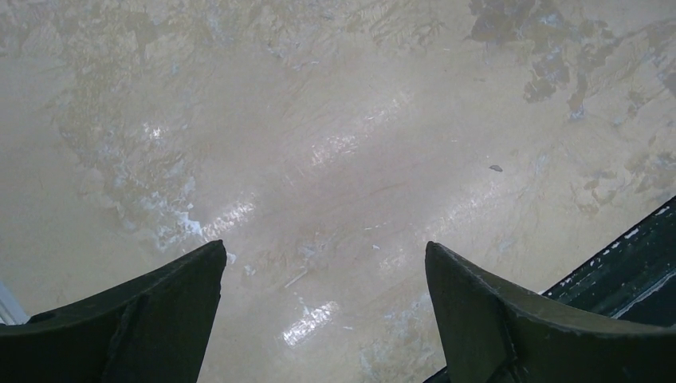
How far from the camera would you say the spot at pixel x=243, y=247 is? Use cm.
About 31.5 centimeters
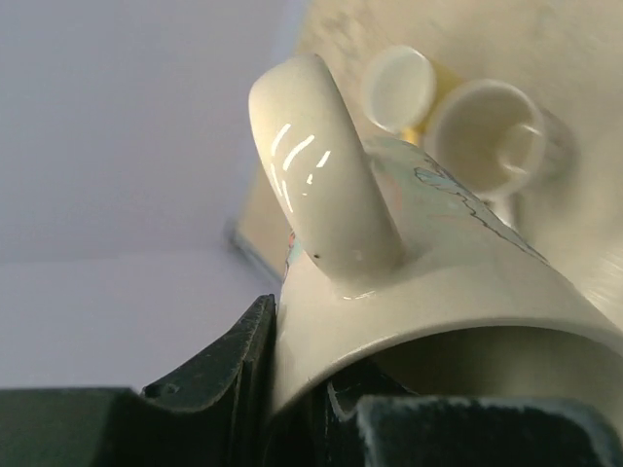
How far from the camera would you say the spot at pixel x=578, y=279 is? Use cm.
About 40.5 centimeters
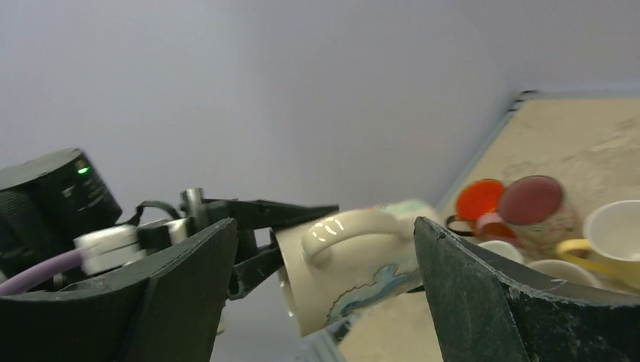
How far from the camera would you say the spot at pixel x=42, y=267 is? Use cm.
About 20.1 centimeters
